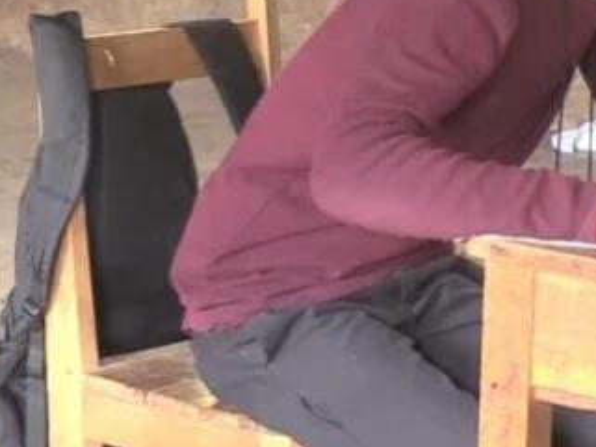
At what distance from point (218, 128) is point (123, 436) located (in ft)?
13.1

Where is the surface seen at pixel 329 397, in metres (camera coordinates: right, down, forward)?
(0.03, 0.18, 2.70)

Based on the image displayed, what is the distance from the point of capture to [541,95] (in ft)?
9.23

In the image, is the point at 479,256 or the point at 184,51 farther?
the point at 184,51

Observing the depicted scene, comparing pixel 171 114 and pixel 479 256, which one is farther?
pixel 171 114

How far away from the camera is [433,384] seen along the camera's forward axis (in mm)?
2656

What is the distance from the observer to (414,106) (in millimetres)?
2592

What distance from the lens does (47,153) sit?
2919mm

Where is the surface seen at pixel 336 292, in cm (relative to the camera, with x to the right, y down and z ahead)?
(4, 7, 281)

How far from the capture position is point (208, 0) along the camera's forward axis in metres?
7.62

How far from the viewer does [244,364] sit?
2791 mm

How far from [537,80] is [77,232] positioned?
55cm

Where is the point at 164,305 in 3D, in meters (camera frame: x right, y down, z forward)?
(-0.16, 0.10, 3.07)

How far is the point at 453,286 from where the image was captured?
2.87m

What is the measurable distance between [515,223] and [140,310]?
69 cm

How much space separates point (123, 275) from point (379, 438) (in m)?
0.49

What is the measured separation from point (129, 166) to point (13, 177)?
10.8ft

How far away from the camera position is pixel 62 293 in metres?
2.94

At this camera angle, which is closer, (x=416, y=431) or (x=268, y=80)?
(x=416, y=431)

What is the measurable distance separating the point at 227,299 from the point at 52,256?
0.21 metres

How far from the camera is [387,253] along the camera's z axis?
2.84 m
